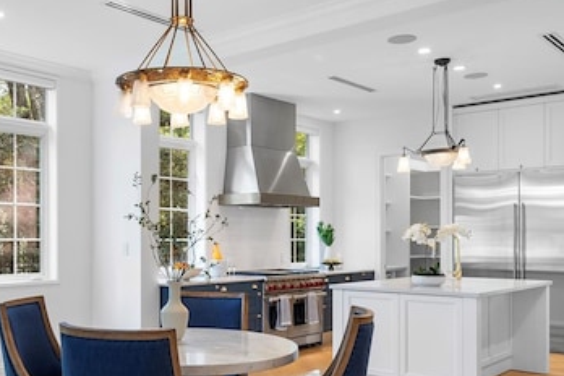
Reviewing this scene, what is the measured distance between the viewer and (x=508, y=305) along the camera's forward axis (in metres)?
6.19

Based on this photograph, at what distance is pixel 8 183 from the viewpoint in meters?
5.39

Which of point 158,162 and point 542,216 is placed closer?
point 158,162

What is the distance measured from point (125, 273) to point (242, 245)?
1.90 m

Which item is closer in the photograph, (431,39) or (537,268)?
(431,39)

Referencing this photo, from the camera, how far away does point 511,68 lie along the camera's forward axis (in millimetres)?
6399

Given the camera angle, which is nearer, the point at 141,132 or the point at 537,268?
the point at 141,132

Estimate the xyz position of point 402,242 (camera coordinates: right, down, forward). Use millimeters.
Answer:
(1510, 706, 8553)

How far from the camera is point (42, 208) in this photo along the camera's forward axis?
5654 mm

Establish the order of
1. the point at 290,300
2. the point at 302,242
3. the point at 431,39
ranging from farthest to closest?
the point at 302,242
the point at 290,300
the point at 431,39

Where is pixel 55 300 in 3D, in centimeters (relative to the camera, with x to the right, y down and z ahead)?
(-201, 100, 554)

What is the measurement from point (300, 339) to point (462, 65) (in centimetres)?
311

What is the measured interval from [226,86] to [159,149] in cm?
319

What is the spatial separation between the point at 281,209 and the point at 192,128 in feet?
5.20

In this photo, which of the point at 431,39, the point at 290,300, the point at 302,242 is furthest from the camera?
the point at 302,242

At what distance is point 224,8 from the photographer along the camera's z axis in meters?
4.51

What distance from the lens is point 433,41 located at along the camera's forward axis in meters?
5.37

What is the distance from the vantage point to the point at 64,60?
18.3 feet

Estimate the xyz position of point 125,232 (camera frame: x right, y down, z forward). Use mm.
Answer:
(-1392, 394, 5668)

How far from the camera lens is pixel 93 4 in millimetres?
4287

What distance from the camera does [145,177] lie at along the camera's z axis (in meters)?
5.63

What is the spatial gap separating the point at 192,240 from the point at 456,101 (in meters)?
3.45

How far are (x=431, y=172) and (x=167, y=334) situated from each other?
6.53 metres
